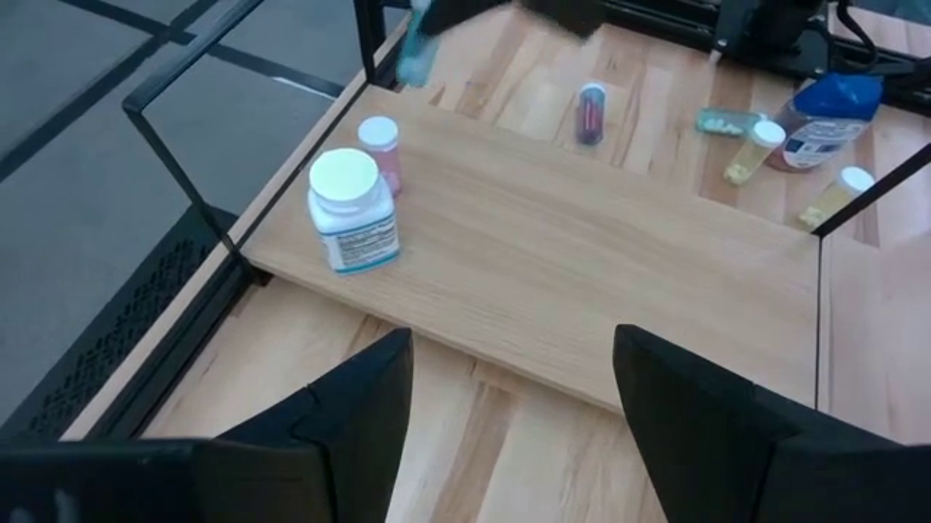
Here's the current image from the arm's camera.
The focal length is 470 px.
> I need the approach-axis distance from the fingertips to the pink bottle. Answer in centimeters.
23.2 cm
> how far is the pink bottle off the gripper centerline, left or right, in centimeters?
7.1 cm to the left
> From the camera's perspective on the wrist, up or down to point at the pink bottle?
up
